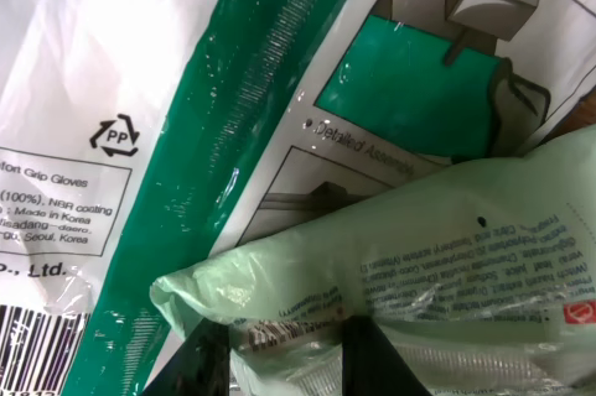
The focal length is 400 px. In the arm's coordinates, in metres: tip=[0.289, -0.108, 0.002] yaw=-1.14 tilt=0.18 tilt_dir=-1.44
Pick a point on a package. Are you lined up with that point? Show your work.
Package: at (150, 111)
Going straight down, the gripper lands at: (283, 331)
Gap right in the picture ≈ -0.022 m
Gap up in the picture ≈ 0.054 m
Picture right, in the arm's axes = (cos(yaw), sin(yaw)) = (cos(-1.14), sin(-1.14)) = (0.418, -0.909)
Picture up, in the arm's axes = (-sin(yaw), cos(yaw)) = (0.909, 0.418)
Move = gap right × picture right + gap up × picture up = -0.022 × (0.418, -0.909) + 0.054 × (0.909, 0.418) = (0.040, 0.043) m
New position = tip + move = (0.289, -0.108) + (0.040, 0.043) = (0.329, -0.065) m
Length of the move = √(0.040² + 0.043²) = 0.059 m
Lined up (within 0.02 m)? 0.059 ≥ 0.02, so no
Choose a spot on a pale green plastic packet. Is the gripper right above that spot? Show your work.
Pale green plastic packet: at (507, 261)
Going straight down, the gripper lands at: (283, 331)
Gap right in the picture ≈ 0.044 m
Gap up in the picture ≈ 0.024 m
Picture right, in the arm's axes = (cos(yaw), sin(yaw)) = (cos(-1.14), sin(-1.14)) = (0.418, -0.909)
Picture up, in the arm's axes = (-sin(yaw), cos(yaw)) = (0.909, 0.418)
Move = gap right × picture right + gap up × picture up = 0.044 × (0.418, -0.909) + 0.024 × (0.909, 0.418) = (0.040, -0.030) m
New position = tip + move = (0.289, -0.108) + (0.040, -0.030) = (0.329, -0.138) m
Length of the move = √(0.040² + (-0.030)²) = 0.050 m
Lined up (within 0.02 m)? 0.050 ≥ 0.02, so no
